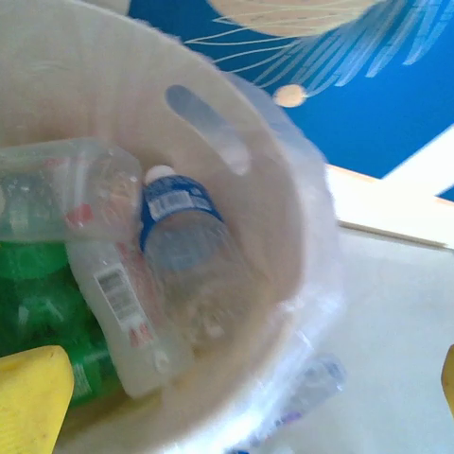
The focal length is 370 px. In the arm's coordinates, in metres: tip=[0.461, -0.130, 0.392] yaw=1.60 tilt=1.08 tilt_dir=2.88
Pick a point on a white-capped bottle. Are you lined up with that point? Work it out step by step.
White-capped bottle: pixel (194, 257)
Where the gripper would land if lowered vertically: (153, 406)
Gap right in the picture ~ 0.025 m
Gap up in the picture ~ 0.099 m
Picture right, in the arm's axes = (cos(yaw), sin(yaw)) = (cos(1.60), sin(1.60)) = (-0.029, 1.000)
Picture up, in the arm's axes = (-sin(yaw), cos(yaw)) = (-1.000, -0.029)
Move = gap right * picture right + gap up * picture up = 0.025 * (-0.029, 1.000) + 0.099 * (-1.000, -0.029) = (-0.100, 0.022) m
New position = tip + move = (0.461, -0.130) + (-0.100, 0.022) = (0.361, -0.108) m
Distance to move = sqrt((-0.100)**2 + 0.022**2) = 0.102 m
Lined up (within 0.02 m)? 0.102 >= 0.02, so no
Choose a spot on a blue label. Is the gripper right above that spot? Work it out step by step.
Blue label: pixel (172, 194)
Where the gripper would land if lowered vertically: (153, 406)
Gap right in the picture ~ 0.003 m
Gap up in the picture ~ 0.149 m
Picture right, in the arm's axes = (cos(yaw), sin(yaw)) = (cos(1.60), sin(1.60)) = (-0.029, 1.000)
Picture up, in the arm's axes = (-sin(yaw), cos(yaw)) = (-1.000, -0.029)
Move = gap right * picture right + gap up * picture up = 0.003 * (-0.029, 1.000) + 0.149 * (-1.000, -0.029) = (-0.149, -0.001) m
New position = tip + move = (0.461, -0.130) + (-0.149, -0.001) = (0.312, -0.131) m
Distance to move = sqrt((-0.149)**2 + (-0.001)**2) = 0.149 m
Lined up (within 0.02 m)? 0.149 >= 0.02, so no
